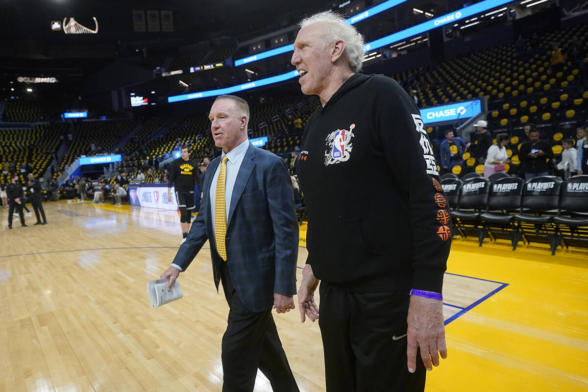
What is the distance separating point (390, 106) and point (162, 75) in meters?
33.1

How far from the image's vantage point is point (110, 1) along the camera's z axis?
25.1 m

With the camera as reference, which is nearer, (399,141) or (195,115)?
(399,141)

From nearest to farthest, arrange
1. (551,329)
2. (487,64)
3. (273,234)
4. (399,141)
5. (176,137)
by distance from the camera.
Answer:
(399,141) < (273,234) < (551,329) < (487,64) < (176,137)

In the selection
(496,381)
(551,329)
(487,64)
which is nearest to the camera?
(496,381)

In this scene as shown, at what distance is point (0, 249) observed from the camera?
293 inches

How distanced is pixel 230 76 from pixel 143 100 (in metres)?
8.22

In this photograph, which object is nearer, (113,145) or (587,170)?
(587,170)

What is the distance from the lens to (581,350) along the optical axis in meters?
2.33

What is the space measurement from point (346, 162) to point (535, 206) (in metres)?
4.94

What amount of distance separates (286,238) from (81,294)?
12.4 feet

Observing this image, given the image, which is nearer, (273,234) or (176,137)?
(273,234)

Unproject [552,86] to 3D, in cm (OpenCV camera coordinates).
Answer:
(818, -344, 1091)

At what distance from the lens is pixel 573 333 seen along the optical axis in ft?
8.39

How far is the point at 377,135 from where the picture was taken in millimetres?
988

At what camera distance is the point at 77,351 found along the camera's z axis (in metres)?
2.79

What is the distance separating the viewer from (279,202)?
166 cm

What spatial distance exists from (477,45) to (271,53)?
1376 centimetres

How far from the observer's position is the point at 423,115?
11125 millimetres

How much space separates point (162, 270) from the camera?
519 cm

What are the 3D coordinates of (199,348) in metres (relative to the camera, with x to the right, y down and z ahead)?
(-0.75, 1.20, 2.72)

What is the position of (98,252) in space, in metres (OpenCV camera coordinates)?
(-3.79, 1.09, 6.71)

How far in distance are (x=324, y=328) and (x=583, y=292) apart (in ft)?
11.2
